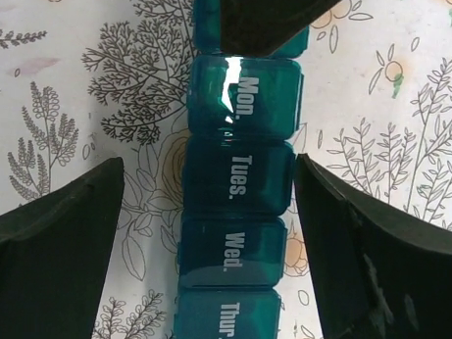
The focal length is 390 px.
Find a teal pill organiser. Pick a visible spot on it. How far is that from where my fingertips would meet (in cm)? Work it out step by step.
Where the fingertips would meet: pixel (208, 166), depth ≈ 14.9 cm
Teal pill organiser: pixel (243, 176), depth ≈ 13.6 cm
Ahead = object depth - fingertip depth = 13.6 - 14.9 = -1.3 cm
Right of the fingertips ≈ 1.3 cm
Down from the fingertips ≈ 0.2 cm
Straight-line distance = √(ahead² + right² + down²) = √((-1.3)² + 1.3² + 0.2²) = 1.8 cm
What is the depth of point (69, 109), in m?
0.149
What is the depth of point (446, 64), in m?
0.165
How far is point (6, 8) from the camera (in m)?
0.140
